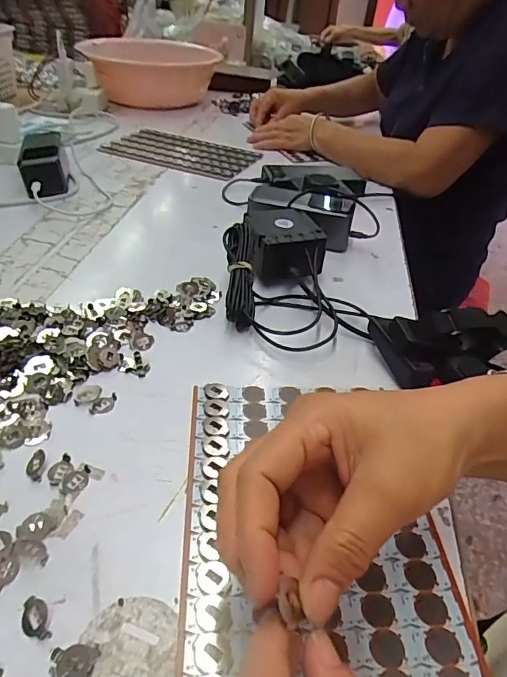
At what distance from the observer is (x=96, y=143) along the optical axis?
855 millimetres

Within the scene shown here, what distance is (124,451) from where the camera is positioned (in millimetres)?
329

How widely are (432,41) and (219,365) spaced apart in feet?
2.377

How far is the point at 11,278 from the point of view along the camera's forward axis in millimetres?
486

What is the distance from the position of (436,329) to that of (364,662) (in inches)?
9.47

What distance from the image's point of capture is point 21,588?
0.829ft

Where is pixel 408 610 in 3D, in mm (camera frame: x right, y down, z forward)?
(86, 150, 257)

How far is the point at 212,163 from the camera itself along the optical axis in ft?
2.672

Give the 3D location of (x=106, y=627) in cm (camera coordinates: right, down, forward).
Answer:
(-7.6, 15.0, 24.2)

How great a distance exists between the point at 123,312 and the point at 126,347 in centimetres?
4.9

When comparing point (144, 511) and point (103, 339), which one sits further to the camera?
point (103, 339)

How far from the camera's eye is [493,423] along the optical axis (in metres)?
0.229

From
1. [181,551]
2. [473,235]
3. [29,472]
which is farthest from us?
[473,235]

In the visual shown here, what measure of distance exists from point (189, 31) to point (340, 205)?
1.219 metres

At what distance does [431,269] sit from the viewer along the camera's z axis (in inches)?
36.29

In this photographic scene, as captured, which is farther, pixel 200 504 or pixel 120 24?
pixel 120 24

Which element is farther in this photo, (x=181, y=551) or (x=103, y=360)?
(x=103, y=360)

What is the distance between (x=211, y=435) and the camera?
0.338 meters

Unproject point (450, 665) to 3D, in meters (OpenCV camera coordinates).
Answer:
(0.101, 0.167, 0.238)

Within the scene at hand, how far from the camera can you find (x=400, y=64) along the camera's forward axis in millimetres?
895

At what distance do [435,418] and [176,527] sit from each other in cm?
17.0

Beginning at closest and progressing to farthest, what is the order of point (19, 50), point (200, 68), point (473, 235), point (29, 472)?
point (29, 472) → point (473, 235) → point (200, 68) → point (19, 50)

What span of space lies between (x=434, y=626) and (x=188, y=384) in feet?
0.764
